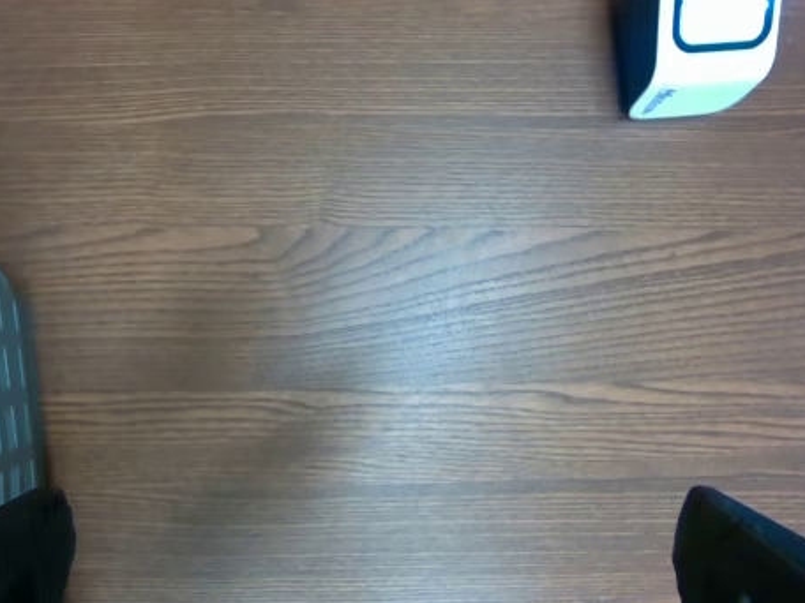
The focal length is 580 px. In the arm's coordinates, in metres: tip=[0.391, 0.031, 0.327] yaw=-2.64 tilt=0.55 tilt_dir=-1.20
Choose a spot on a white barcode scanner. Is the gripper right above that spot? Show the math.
White barcode scanner: at (698, 41)
Spot straight below the gripper: (329, 401)
Offset right in the picture: about 0.251 m
Offset up in the picture: about 0.254 m
Picture right, in the arm's axes = (cos(yaw), sin(yaw)) = (cos(-2.64), sin(-2.64)) = (-0.877, -0.481)
Picture up, in the arm's axes = (-sin(yaw), cos(yaw)) = (0.481, -0.877)
Move = offset right * picture right + offset up * picture up = 0.251 * (-0.877, -0.481) + 0.254 * (0.481, -0.877) = (-0.098, -0.343) m
New position = tip + move = (0.391, 0.031) + (-0.098, -0.343) = (0.293, -0.312) m
Length of the move = sqrt((-0.098)^2 + (-0.343)^2) = 0.357 m
Lined up (within 0.02 m)? 0.357 >= 0.02, so no
